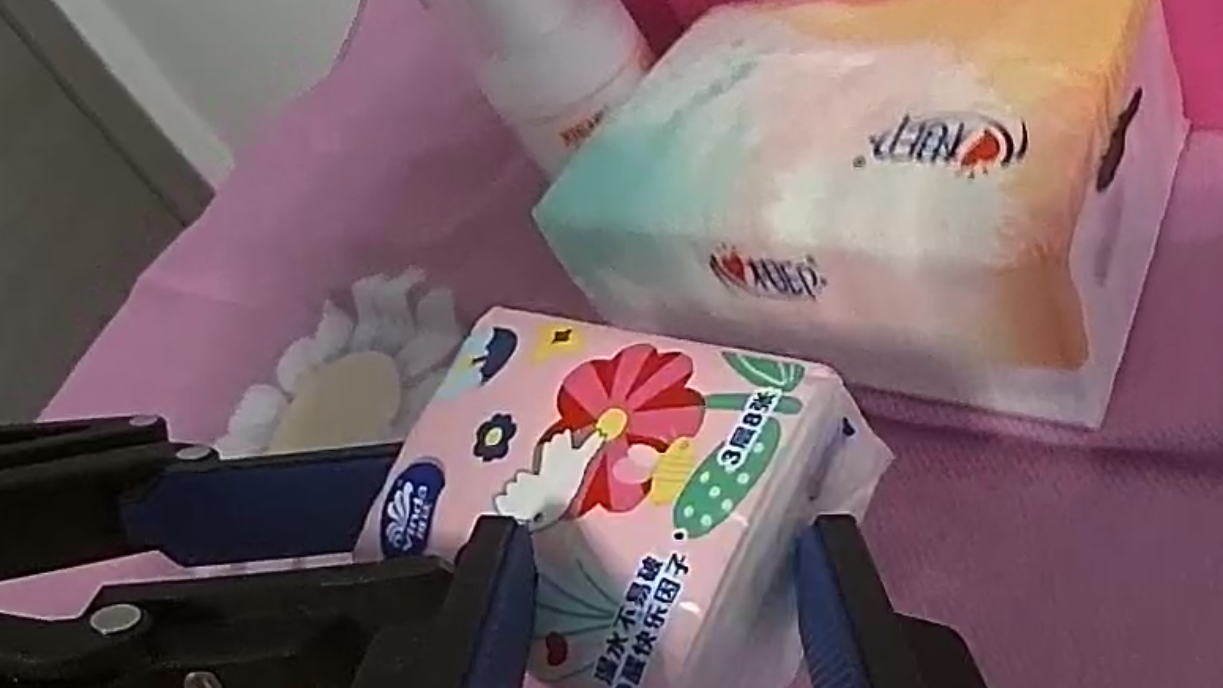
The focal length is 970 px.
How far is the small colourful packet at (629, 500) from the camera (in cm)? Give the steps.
Actual size ≈ 5.0 cm
Opposite edges: (538, 675), (711, 345)
Apparent size = sqrt((711 - 538)^2 + (675 - 345)^2) = 373 px
Depth = focal length * actual size / apparent size = 970 * 5.0 / 373 = 13.0 cm
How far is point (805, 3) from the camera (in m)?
0.230
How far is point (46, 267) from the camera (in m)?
1.258
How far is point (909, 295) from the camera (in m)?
0.168
